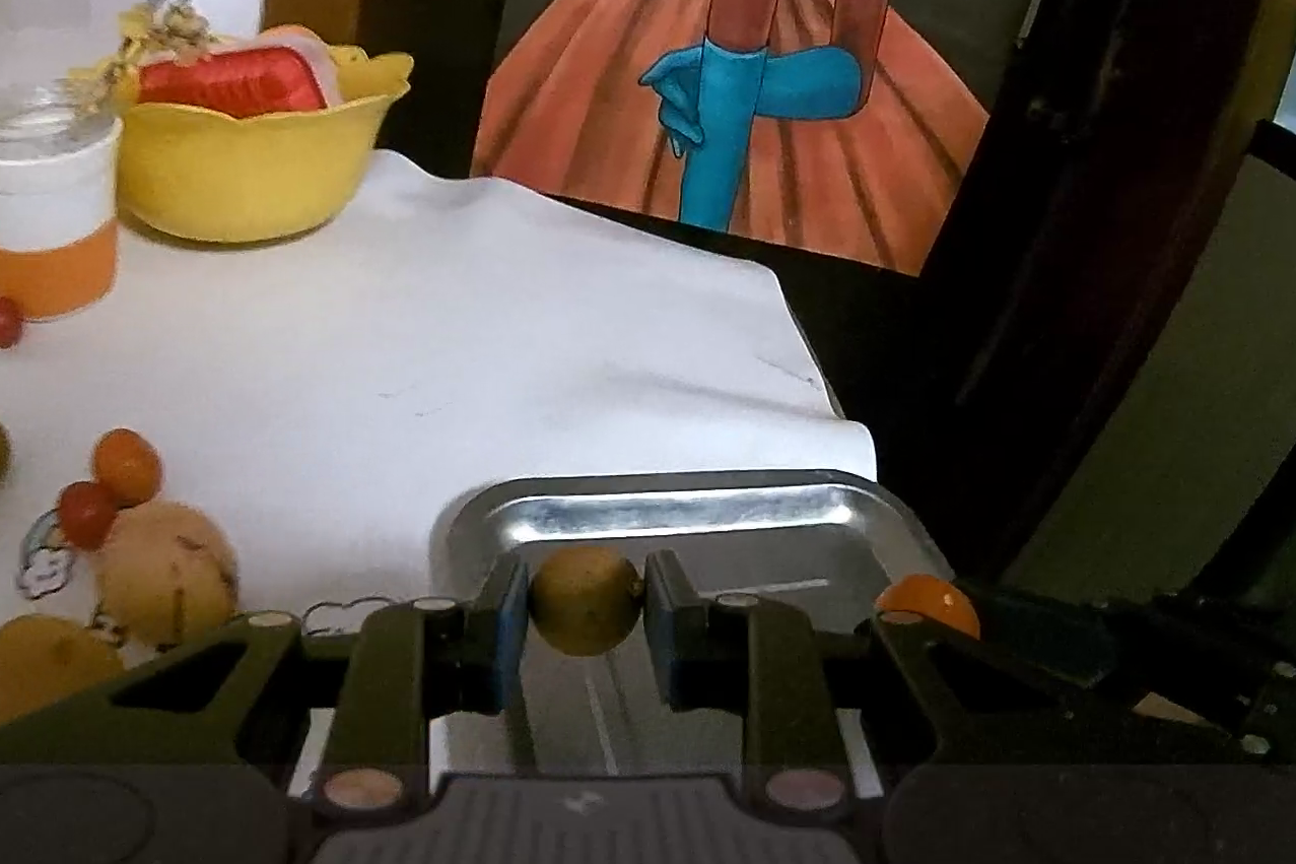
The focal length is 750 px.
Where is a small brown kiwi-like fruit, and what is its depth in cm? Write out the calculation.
Pixel: (586, 598)
Edges: (586, 545), (586, 656)
Size in pixels = 656 − 545 = 111 px
Real size ≈ 2.2 cm
Depth = focal length × real size ÷ size in pixels = 750 × 2.2 ÷ 111 = 14.9 cm
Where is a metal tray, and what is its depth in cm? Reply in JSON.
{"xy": [817, 543], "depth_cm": 31.7}
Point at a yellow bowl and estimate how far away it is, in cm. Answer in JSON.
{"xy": [208, 177], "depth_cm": 36.0}
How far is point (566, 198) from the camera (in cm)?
84.6
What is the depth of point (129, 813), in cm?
4.8
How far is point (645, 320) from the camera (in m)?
0.465
